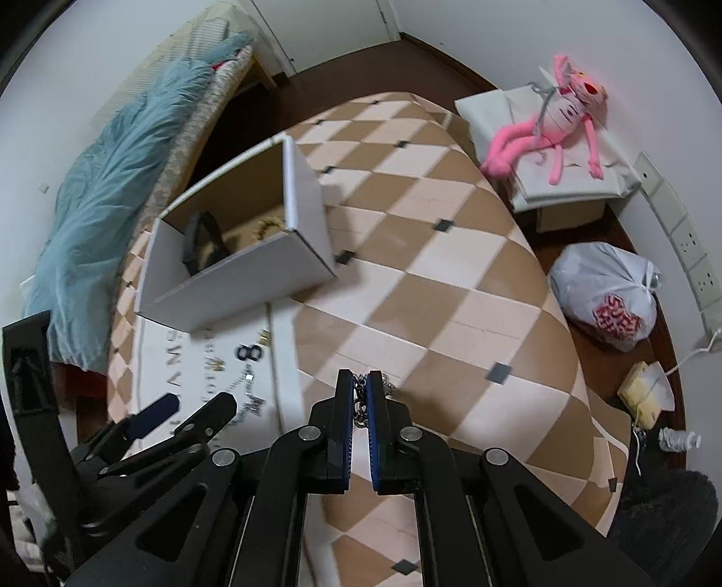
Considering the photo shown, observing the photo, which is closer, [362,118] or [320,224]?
[320,224]

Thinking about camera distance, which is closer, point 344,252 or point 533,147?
point 344,252

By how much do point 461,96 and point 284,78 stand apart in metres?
1.487

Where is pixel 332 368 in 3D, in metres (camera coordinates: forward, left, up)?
(0.196, 0.019, -0.044)

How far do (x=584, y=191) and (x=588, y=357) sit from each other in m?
0.371

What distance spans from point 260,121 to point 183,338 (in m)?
1.634

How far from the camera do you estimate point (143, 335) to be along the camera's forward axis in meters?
0.290

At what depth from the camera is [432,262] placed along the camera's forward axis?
19.9 cm

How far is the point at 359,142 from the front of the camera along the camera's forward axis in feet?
0.913

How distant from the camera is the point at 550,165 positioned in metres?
0.460

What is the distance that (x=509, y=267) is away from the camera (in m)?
0.176

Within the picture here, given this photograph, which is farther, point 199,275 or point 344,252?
point 344,252

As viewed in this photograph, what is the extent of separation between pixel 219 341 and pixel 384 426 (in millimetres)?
214

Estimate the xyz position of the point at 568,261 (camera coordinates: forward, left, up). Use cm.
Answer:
(48.6, -46.6, 10.2)

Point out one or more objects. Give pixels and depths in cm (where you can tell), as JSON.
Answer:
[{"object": "pink plush toy", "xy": [555, 131], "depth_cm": 43.6}, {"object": "blue blanket", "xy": [113, 181]}, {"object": "checkered cover", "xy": [429, 280], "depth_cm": 19.5}, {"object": "silver chain", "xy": [360, 398]}, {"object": "white plastic bag", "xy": [605, 294]}]

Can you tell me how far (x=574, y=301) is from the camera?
0.451 metres

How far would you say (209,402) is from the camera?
15.1 centimetres

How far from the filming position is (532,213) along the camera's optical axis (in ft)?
1.826
